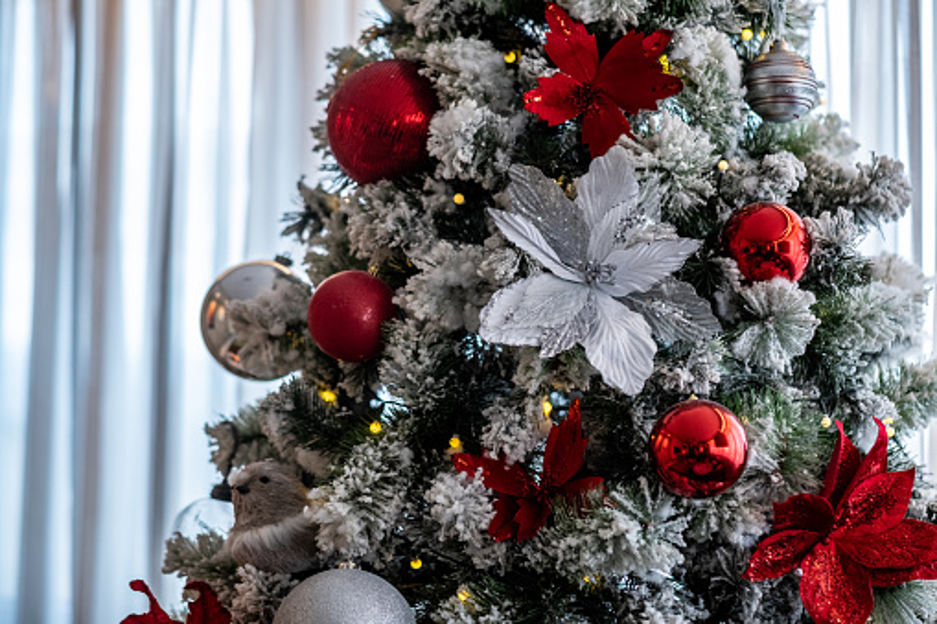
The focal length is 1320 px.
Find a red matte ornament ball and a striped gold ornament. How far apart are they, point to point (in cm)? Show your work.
Red matte ornament ball: pixel (381, 120), depth ≈ 111.5 cm
Striped gold ornament: pixel (781, 85), depth ≈ 106.2 cm
Gap in the image plane ≈ 32.5 cm
Depth gap = 111.5 − 106.2 = 5.3 cm
Total distance = √(gap in the image plane² + depth gap²) = √(32.5² + 5.3²) = 32.9 cm
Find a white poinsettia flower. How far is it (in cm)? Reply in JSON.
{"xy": [584, 269], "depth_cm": 100.5}
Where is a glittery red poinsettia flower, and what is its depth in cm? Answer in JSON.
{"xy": [529, 490], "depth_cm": 102.0}
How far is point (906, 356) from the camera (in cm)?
112.9
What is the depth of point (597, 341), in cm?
97.8
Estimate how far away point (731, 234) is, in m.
1.030
